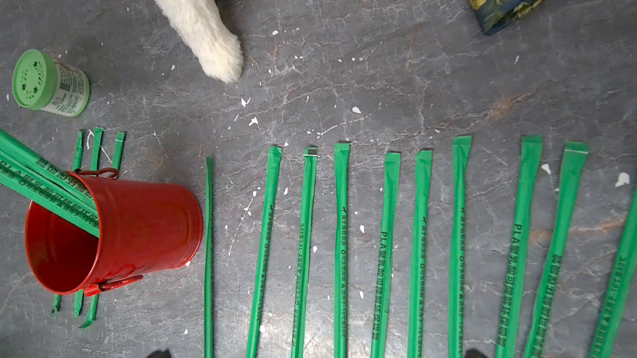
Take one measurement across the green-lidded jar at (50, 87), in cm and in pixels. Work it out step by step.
Real size ~ 5.9 cm
Edge pixels: (43, 110), (59, 62)
Apparent size = sqrt((59 - 43)**2 + (110 - 62)**2) = 51 px
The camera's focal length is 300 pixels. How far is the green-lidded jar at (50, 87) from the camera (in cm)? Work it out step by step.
Distance = focal length * real size / apparent size = 300 * 5.9 / 51 = 34.7 cm
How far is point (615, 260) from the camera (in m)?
0.214
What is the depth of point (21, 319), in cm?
43.2
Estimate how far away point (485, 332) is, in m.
0.241
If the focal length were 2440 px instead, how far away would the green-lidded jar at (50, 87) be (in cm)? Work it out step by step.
Distance = focal length * real size / apparent size = 2440 * 5.9 / 51 = 282.3 cm
